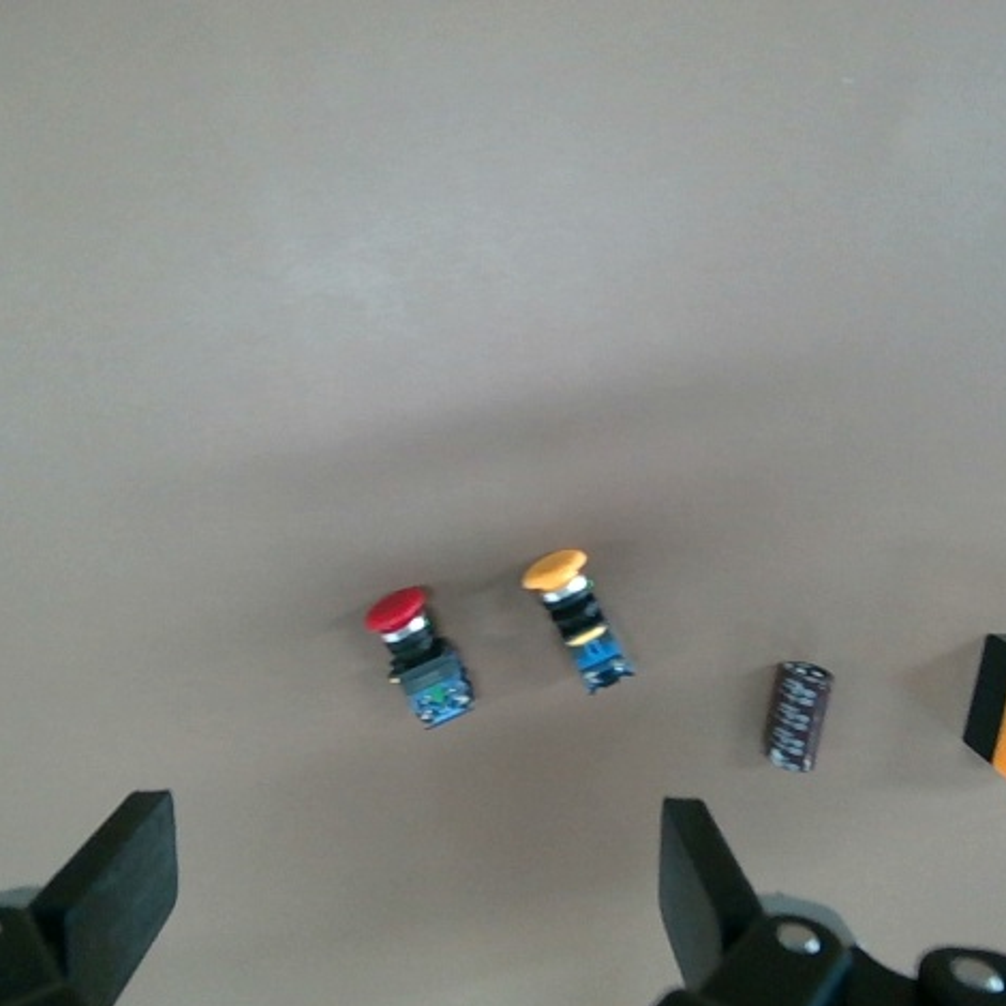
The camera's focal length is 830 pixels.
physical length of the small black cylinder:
67 millimeters
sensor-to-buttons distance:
486 millimeters
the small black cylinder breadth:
32 millimeters
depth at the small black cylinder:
495 millimeters
